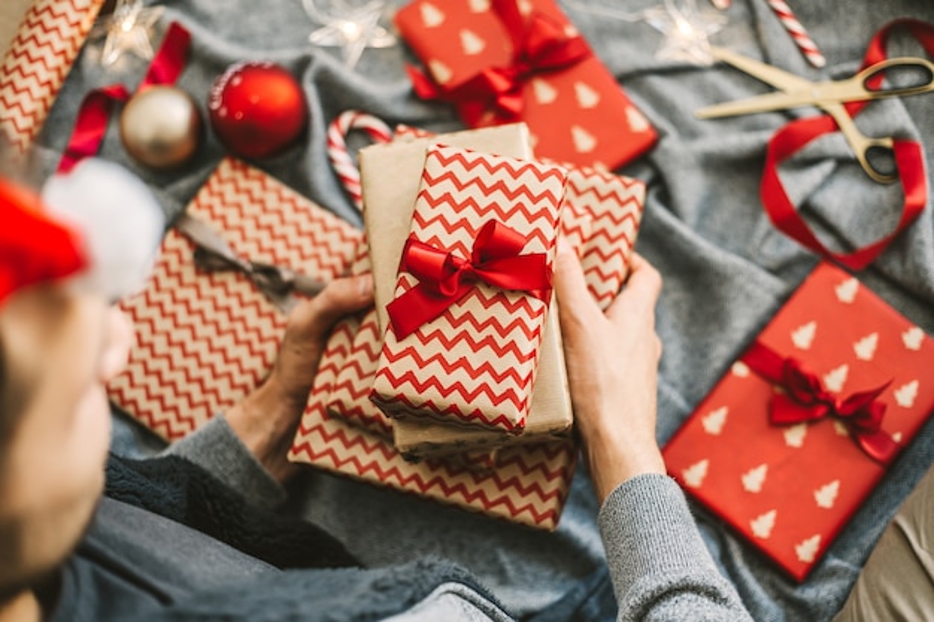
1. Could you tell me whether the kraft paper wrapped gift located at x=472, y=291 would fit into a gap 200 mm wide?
yes
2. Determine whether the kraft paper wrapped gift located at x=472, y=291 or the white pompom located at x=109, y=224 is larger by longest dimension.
kraft paper wrapped gift
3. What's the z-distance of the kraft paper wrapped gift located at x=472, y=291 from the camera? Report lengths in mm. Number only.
858
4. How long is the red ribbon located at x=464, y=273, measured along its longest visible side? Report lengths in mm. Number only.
110
